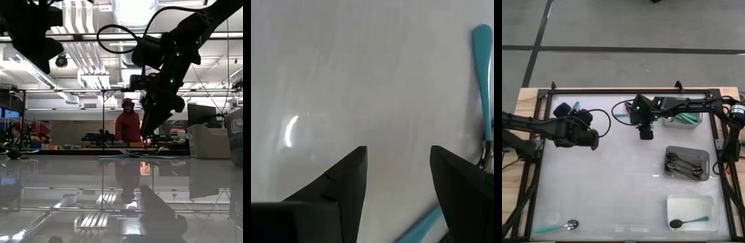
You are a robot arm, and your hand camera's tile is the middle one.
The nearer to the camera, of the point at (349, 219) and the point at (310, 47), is the point at (349, 219).
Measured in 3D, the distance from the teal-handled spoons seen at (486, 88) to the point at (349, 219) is 16.1 centimeters.
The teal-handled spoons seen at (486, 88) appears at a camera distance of 18.0 centimeters.
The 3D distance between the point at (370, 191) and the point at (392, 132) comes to 4.7 centimeters.
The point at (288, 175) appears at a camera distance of 15.8 centimeters.
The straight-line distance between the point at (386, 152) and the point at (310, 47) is 9.8 centimeters.
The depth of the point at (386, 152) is 16.9 centimeters.
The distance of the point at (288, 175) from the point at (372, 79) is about 9.3 centimeters.
